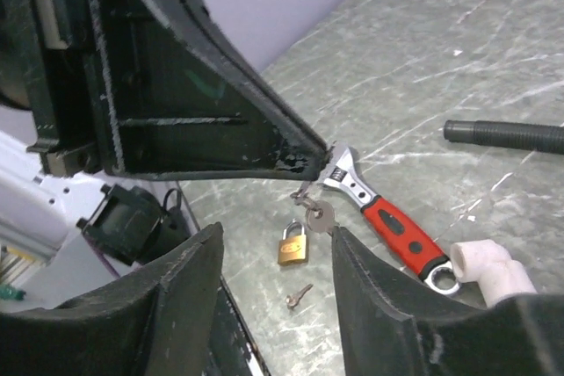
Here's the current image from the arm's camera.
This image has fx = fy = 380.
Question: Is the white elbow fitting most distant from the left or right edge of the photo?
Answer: left

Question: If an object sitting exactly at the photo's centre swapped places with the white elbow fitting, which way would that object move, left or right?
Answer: right

